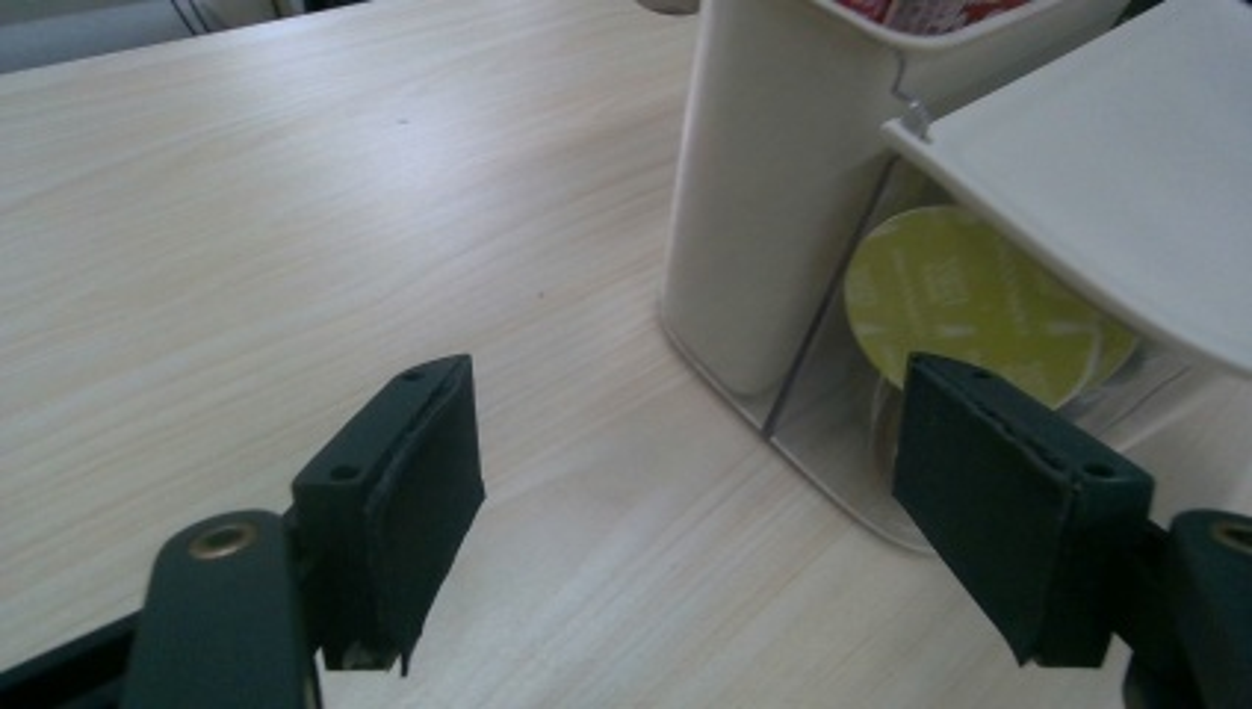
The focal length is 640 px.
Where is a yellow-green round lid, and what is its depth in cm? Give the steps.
Position in the image: (949, 296)
Edge pixels: (863, 246), (1063, 398)
Size in the image = √((1063 - 863)² + (398 - 246)²) = 251 px
Physical size ≈ 5.2 cm
Depth = focal length × physical size / size in the image = 640 × 5.2 / 251 = 13.3 cm
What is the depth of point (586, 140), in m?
0.327
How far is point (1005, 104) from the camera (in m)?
0.139
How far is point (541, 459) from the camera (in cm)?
21.2
